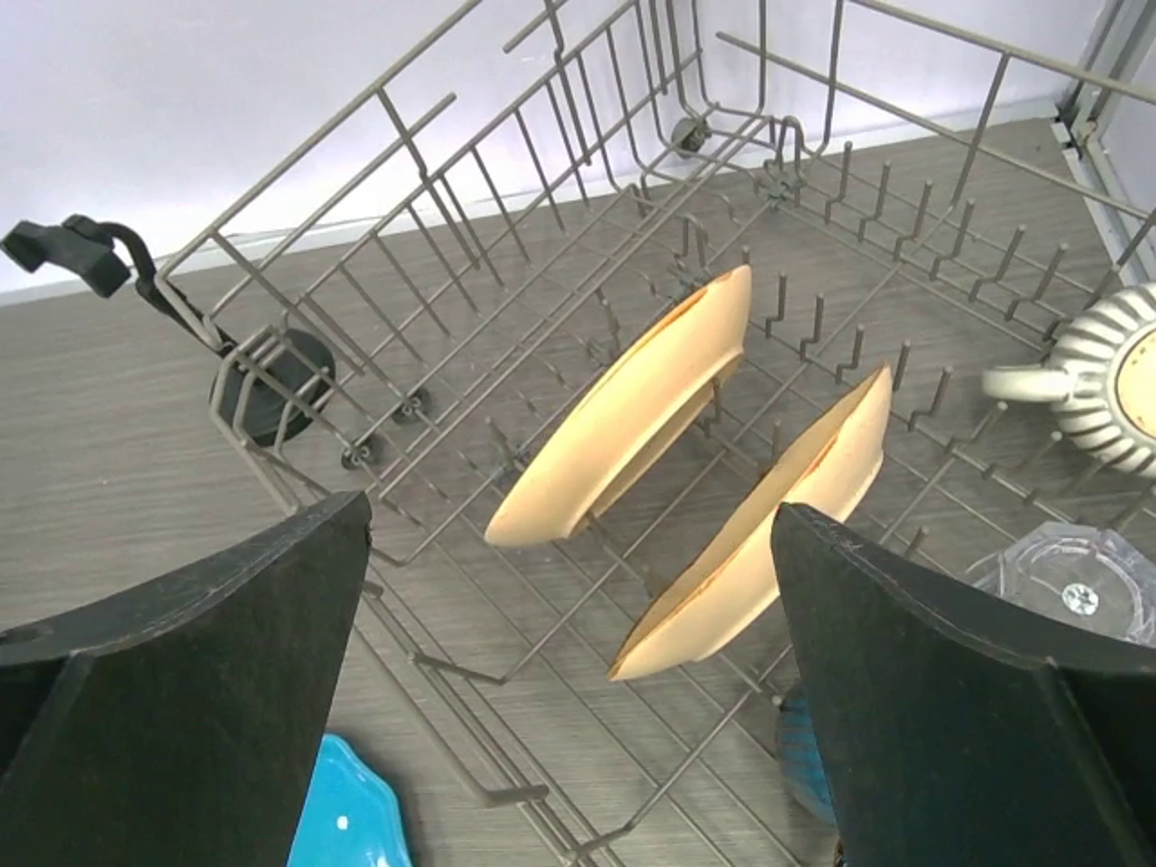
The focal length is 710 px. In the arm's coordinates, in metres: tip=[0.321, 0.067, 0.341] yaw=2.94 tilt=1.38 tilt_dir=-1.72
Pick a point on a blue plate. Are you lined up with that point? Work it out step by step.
Blue plate: at (351, 817)
Going straight down, the gripper lands at: (669, 665)
Offset right in the picture ≈ -0.220 m
Offset up in the picture ≈ -0.057 m
Picture right, in the arm's axes = (cos(yaw), sin(yaw)) = (cos(2.94), sin(2.94)) = (-0.980, 0.200)
Picture up, in the arm's axes = (-sin(yaw), cos(yaw)) = (-0.200, -0.980)
Move = offset right · picture right + offset up · picture up = -0.220 · (-0.980, 0.200) + (-0.057) · (-0.200, -0.980) = (0.227, 0.012) m
Target = tip + move = (0.321, 0.067) + (0.227, 0.012) = (0.548, 0.079) m
Distance to move = √(0.227² + 0.012²) = 0.227 m
Lined up (within 0.02 m)? 0.227 ≥ 0.02, so no
